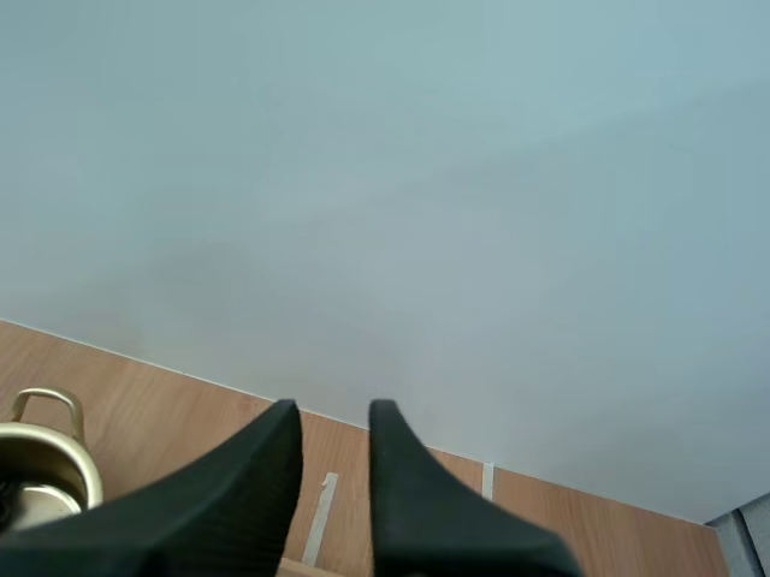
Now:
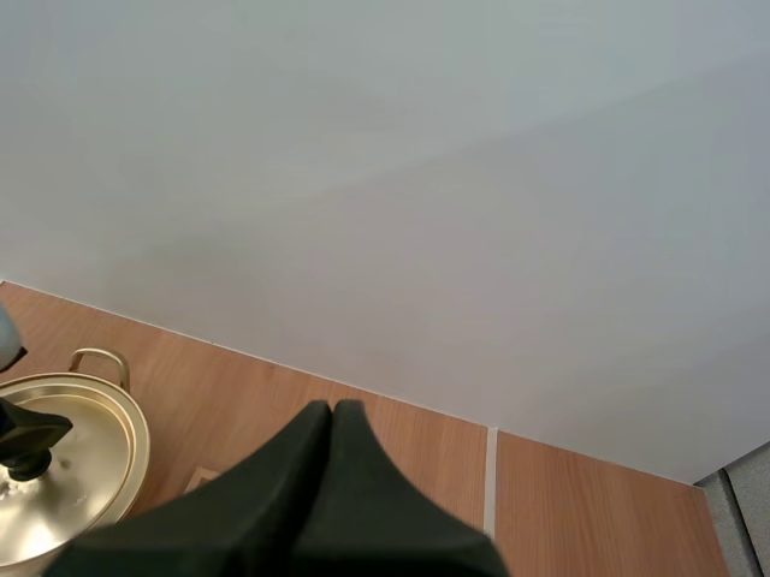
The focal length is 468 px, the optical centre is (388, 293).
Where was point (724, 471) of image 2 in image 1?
[739, 512]
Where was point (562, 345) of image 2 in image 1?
[565, 381]
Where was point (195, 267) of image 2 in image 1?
[160, 294]
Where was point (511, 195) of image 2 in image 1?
[510, 221]
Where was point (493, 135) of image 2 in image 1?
[490, 154]
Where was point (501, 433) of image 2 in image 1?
[497, 469]
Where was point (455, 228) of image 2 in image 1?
[446, 257]
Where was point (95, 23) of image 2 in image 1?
[27, 22]
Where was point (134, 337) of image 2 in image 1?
[96, 368]
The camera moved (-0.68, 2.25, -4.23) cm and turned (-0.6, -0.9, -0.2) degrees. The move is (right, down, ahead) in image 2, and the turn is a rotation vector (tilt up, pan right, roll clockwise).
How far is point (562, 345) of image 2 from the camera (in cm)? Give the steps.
In image 1: (565, 381)
Lens distortion: small
With the camera's turn undone = (565, 381) rotated by (0.6, 0.9, 0.2) degrees = (573, 377)
Disparity in y = 377 - 345 = 32 px
Pixels from centre = 377 - 293 = 84 px
Depth = (focal length × move down - pixels from centre × move ahead) / disparity = (468 × 2.25 - 84 × (-4.23)) / 32 = (1053 - (-355.32)) / 32 = 1408.32 / 32 = 44.0 cm
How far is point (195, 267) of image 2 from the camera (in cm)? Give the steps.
In image 1: (160, 294)
Lens distortion: small
With the camera's turn undone = (160, 294) rotated by (0.6, 0.9, 0.2) degrees = (169, 288)
Disparity in x = 169 - 195 = -26 px
Pixels from centre = 169 - 388 = -219 px
Depth = (focal length × move right - pixels from centre × move ahead) / disparity = (468 × (-0.68) - (-219) × (-4.23)) / (-26) = (-318.24 - 926.37) / (-26) = -1244.61 / (-26) = 47.9 cm
